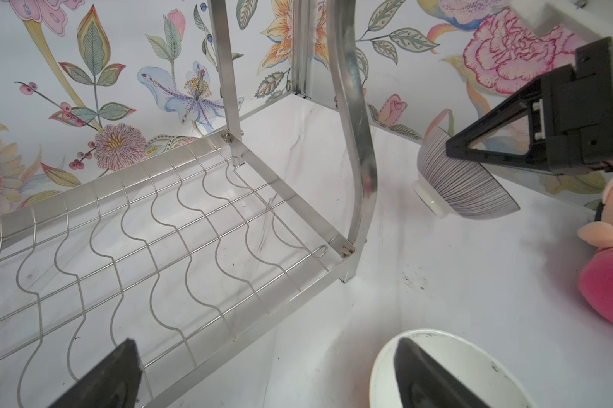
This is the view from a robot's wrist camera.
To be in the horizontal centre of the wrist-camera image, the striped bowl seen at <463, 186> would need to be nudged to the left.
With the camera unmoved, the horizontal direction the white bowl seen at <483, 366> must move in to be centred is left.
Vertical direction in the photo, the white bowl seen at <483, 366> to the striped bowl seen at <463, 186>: up.
